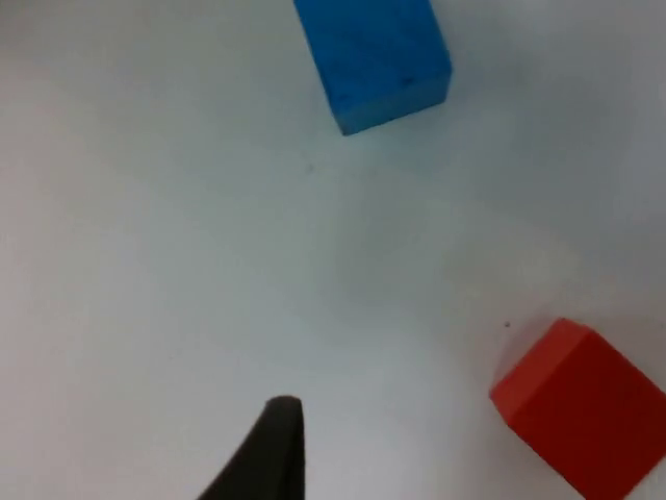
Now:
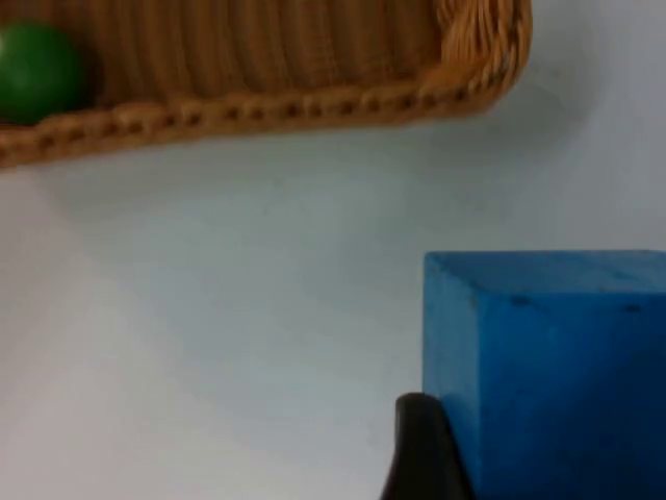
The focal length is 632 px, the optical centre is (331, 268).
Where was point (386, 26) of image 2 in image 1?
out of view
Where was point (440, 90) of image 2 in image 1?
out of view
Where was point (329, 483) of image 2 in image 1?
[275, 226]
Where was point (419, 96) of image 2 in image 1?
out of view
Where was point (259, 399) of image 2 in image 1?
[190, 156]
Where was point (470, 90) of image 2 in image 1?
out of view
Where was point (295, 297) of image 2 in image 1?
[206, 43]
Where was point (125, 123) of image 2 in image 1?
out of view
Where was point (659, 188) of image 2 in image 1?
out of view
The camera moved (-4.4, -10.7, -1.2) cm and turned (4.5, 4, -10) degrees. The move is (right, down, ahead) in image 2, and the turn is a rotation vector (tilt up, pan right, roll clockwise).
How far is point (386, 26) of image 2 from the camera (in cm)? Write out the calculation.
Same point in image 1: out of view, so can't triangulate
Depth by eye ≈ 31.2 cm
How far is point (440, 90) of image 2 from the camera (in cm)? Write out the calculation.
Same point in image 1: out of view, so can't triangulate
Depth by eye ≈ 25.5 cm
